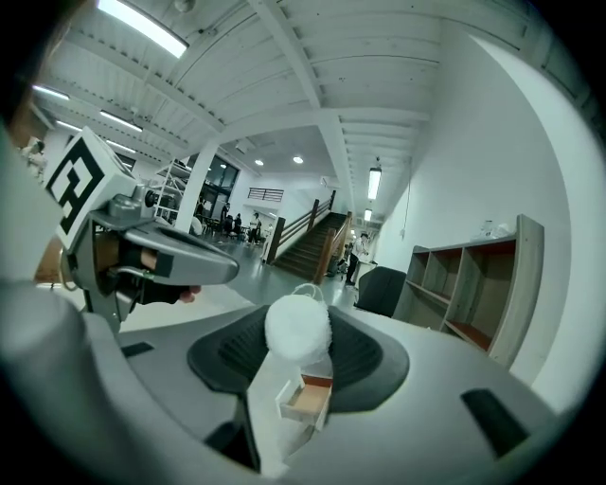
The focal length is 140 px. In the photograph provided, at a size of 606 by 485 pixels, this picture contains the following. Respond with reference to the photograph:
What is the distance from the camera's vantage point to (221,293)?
1.702m

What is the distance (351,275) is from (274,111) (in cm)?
421.1

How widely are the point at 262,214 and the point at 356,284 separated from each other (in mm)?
4238

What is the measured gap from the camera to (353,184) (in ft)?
10.967

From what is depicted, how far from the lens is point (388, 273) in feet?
3.412

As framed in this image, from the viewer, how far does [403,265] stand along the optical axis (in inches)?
57.28

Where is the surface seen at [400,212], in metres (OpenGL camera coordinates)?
(1.752, 0.444, -2.226)

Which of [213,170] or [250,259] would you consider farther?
[213,170]

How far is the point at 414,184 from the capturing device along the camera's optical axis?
155.5 cm

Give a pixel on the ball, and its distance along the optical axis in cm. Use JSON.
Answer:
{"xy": [298, 329], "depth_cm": 7.3}

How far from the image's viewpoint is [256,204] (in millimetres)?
5681

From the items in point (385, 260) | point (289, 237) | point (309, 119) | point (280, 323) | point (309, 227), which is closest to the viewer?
point (280, 323)

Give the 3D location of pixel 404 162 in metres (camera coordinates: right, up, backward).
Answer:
(1.776, 1.297, -1.971)

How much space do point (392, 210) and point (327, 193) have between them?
3.013 meters

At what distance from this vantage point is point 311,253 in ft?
13.041

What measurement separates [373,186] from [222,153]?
604.7 centimetres

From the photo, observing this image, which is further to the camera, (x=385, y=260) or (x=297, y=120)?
(x=385, y=260)

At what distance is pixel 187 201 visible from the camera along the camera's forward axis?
7.557ft
